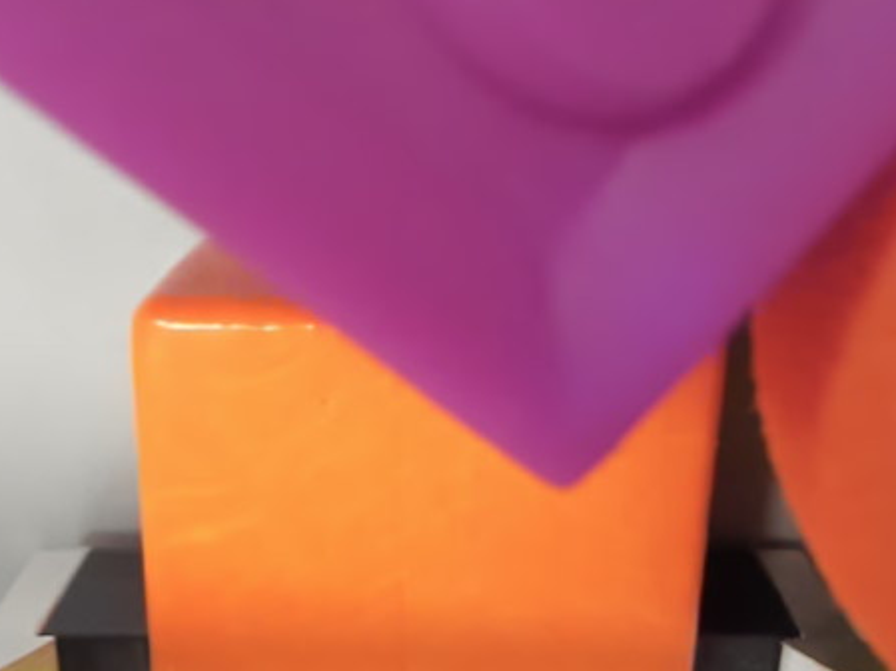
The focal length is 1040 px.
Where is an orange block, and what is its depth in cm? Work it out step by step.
Location: (384, 610)
Edge pixels: (142, 518), (705, 518)
Size in pixels = 705 - 142 = 563 px
True size ~ 4.2 cm
Depth = focal length * true size / size in pixels = 1040 * 4.2 / 563 = 7.8 cm
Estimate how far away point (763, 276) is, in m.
0.04
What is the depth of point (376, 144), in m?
0.04
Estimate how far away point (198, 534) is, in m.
0.08
